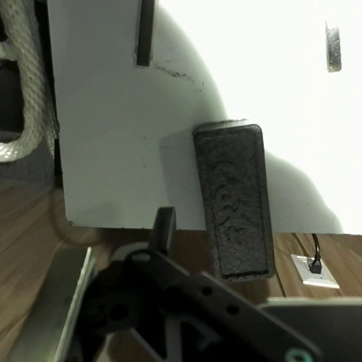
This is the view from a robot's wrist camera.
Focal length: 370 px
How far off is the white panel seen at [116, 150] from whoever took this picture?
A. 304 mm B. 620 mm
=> A.
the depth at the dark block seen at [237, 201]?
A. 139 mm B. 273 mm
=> B.
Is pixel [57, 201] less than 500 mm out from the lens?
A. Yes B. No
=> B.
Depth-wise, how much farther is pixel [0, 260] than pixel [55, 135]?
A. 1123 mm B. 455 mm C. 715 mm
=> B.
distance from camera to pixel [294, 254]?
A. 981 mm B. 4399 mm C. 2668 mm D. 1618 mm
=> A.
